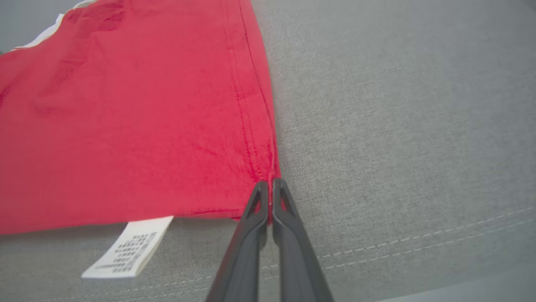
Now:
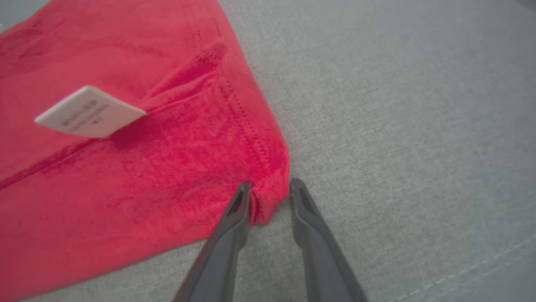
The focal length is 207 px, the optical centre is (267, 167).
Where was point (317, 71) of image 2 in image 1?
[326, 65]
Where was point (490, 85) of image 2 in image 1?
[475, 85]
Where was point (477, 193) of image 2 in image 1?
[443, 172]
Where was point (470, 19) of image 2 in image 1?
[470, 27]
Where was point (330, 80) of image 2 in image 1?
[336, 73]
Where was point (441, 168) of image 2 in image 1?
[416, 149]
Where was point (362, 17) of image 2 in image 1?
[372, 22]
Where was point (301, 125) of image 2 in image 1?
[307, 107]
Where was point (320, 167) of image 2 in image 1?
[317, 140]
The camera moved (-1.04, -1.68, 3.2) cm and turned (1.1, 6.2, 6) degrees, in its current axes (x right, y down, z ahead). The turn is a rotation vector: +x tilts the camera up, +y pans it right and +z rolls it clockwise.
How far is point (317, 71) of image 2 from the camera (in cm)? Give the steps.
Same point in image 1: (326, 65)
Lens distortion: small
Without the rotation = (326, 65) rotated by (-1.1, -6.2, -6) degrees = (292, 68)
Parallax in x = 292 - 317 = -25 px
Pixels from centre = 292 - 267 = 25 px
Depth = (focal length * move right - pixels from centre * move ahead) / parallax = (207 * (-1.04) - 25 * 3.2) / (-25) = (-215.28 - 80) / (-25) = -295.28 / (-25) = 11.8 cm
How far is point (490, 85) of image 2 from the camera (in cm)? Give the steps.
Same point in image 1: (475, 85)
Lens distortion: too large to triangulate
Estimated depth: about 10.5 cm
